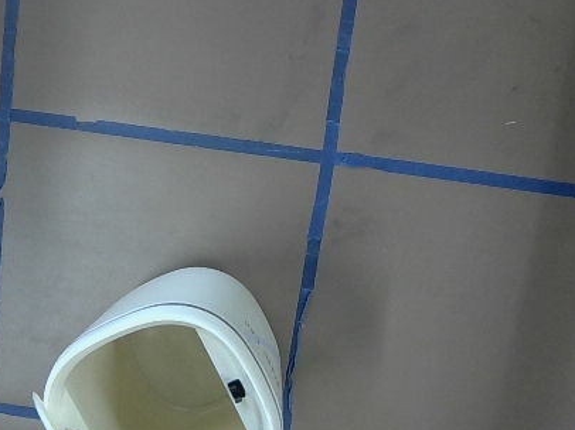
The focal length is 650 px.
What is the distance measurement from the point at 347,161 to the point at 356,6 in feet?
0.357

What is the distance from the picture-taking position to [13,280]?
1.646 feet

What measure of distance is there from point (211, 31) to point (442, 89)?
0.553ft

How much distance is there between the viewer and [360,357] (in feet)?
1.654

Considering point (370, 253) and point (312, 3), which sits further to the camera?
point (370, 253)

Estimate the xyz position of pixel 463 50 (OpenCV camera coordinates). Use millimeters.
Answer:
(123, -115, 462)

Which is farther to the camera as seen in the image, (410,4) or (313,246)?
(313,246)

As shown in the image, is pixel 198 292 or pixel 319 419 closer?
pixel 198 292

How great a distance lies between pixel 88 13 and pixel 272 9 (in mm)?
132

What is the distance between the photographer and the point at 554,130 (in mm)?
470

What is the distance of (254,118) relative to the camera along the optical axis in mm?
474

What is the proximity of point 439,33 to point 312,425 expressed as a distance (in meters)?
0.309

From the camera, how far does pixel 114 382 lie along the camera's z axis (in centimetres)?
46.6

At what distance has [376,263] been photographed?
0.491 metres

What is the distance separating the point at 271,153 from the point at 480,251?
0.557 ft

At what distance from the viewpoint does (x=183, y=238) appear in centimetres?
49.2

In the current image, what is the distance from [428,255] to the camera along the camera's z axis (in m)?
0.488

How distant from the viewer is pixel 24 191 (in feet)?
1.602

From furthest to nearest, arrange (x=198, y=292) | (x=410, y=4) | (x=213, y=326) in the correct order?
(x=410, y=4) → (x=198, y=292) → (x=213, y=326)

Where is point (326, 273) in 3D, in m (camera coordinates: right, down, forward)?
(0.029, 0.044, 0.493)

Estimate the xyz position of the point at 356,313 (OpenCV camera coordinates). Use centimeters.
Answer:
(5.2, 7.5, 49.8)

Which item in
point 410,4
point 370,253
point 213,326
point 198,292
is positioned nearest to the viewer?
point 213,326

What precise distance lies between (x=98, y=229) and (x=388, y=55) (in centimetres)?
24.9
